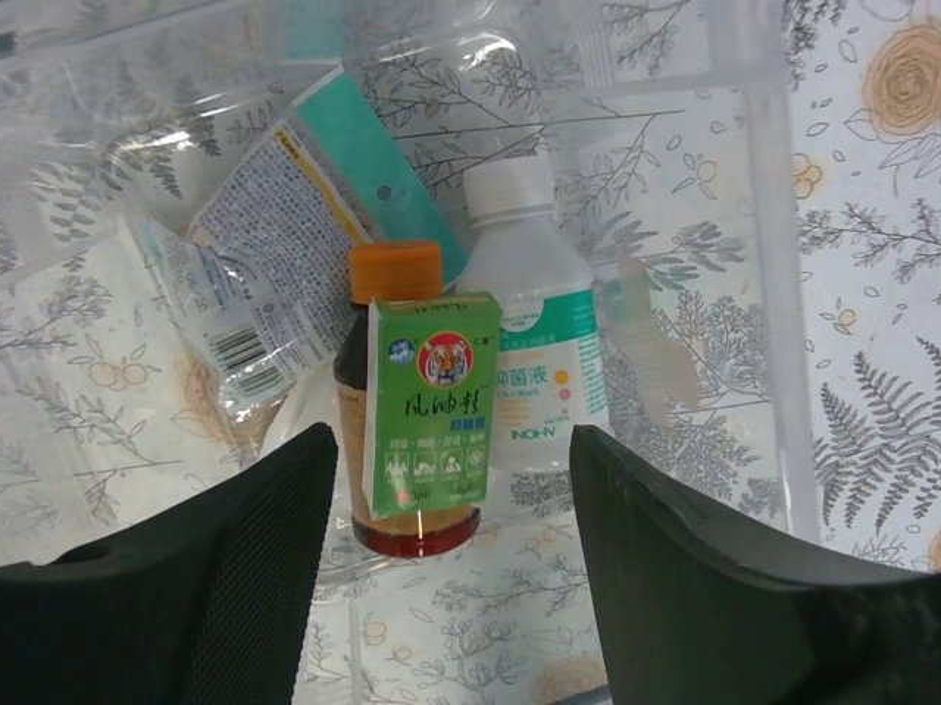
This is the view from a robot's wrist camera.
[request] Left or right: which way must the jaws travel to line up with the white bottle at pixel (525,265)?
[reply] Right.
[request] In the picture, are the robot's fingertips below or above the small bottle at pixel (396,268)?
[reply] Below.
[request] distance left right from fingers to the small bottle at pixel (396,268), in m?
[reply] 0.017 metres left.
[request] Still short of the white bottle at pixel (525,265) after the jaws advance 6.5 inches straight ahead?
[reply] No.
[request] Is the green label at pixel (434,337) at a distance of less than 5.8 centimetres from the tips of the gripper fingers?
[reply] Yes.
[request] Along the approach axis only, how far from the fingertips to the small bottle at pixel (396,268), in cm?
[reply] 6.1 centimetres.
